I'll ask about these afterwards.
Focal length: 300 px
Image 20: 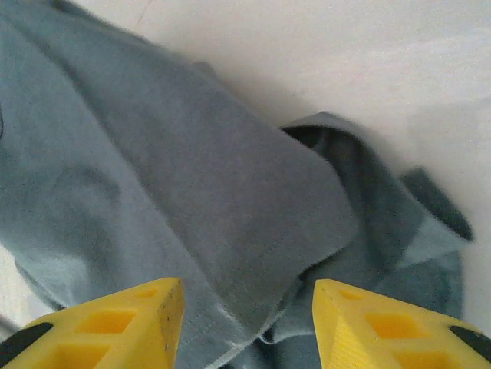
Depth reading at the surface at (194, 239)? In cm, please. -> 12.2 centimetres.
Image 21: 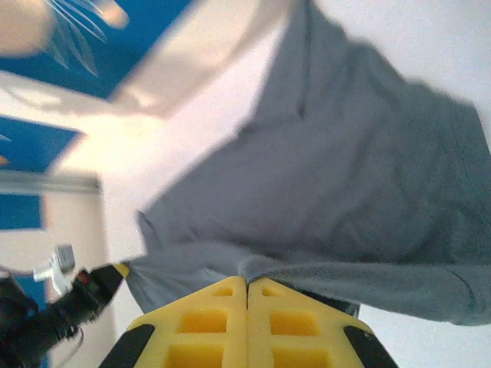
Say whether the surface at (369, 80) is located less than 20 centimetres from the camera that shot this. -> No.
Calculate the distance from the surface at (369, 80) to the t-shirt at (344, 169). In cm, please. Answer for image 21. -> 12.1 centimetres.
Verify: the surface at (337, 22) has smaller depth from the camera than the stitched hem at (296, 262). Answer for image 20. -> No.
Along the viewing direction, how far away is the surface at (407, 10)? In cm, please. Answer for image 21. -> 36.9 centimetres.
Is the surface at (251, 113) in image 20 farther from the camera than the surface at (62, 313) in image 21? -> No.
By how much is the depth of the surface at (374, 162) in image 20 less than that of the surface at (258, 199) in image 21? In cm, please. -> 35.3 centimetres.
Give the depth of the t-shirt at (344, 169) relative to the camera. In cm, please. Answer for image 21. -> 40.5 centimetres.
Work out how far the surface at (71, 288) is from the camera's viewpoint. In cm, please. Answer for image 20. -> 14.9 centimetres.
